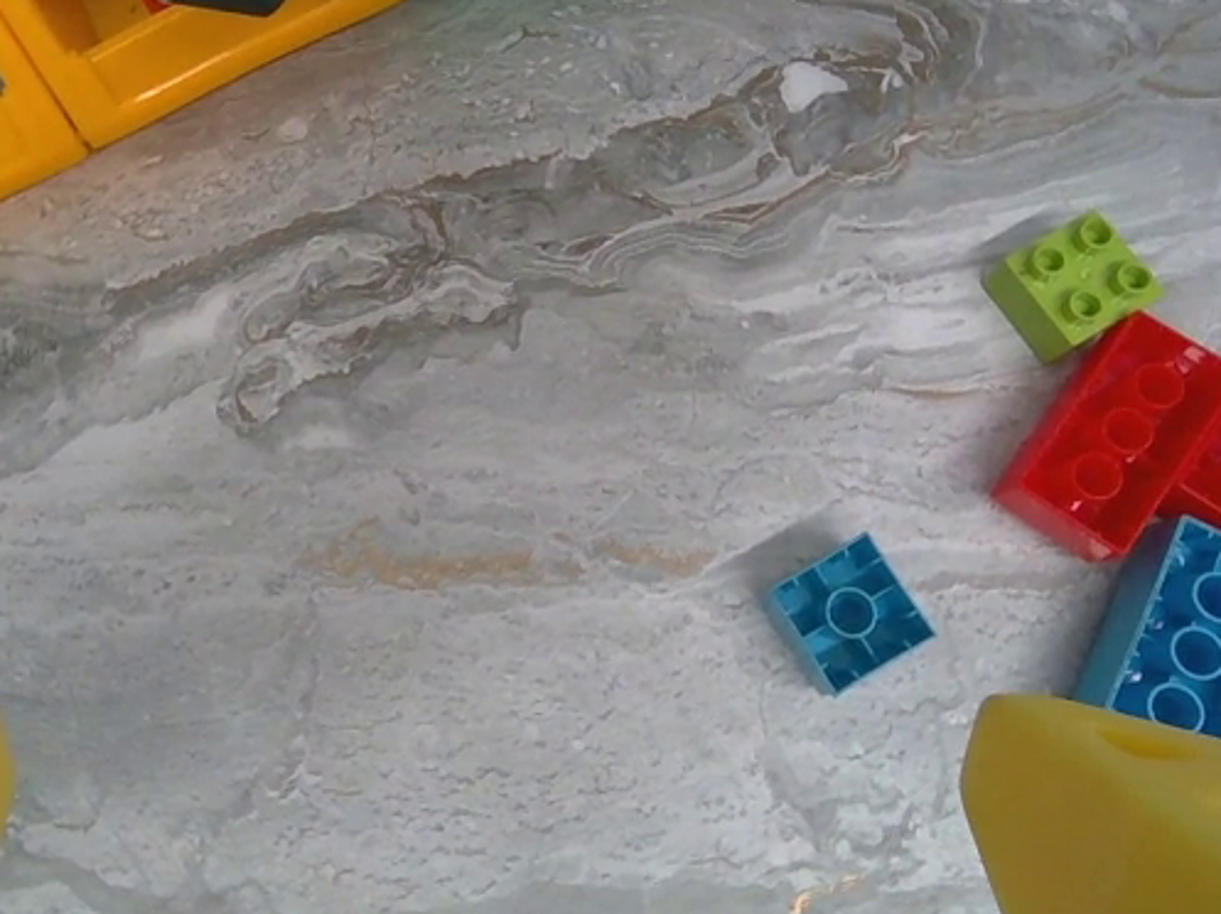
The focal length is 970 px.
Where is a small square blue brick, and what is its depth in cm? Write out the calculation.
Pixel: (851, 613)
Opposite edges: (814, 562), (880, 666)
Apparent span = √((880 - 814)² + (666 - 562)²) = 123 px
Real span ≈ 3.1 cm
Distance from the camera = focal length · real span / apparent span = 970 · 3.1 / 123 = 24.4 cm
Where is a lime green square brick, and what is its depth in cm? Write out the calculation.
Pixel: (1072, 278)
Opposite edges: (1042, 236), (1101, 333)
Apparent span = √((1101 - 1042)² + (333 - 236)²) = 114 px
Real span ≈ 3.2 cm
Distance from the camera = focal length · real span / apparent span = 970 · 3.2 / 114 = 27.2 cm
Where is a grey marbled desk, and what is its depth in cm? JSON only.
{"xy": [409, 362], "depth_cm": 31.6}
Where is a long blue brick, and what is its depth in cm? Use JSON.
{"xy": [1182, 620], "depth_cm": 24.8}
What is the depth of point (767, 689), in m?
0.27
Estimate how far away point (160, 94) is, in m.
0.32
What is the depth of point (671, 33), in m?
0.34
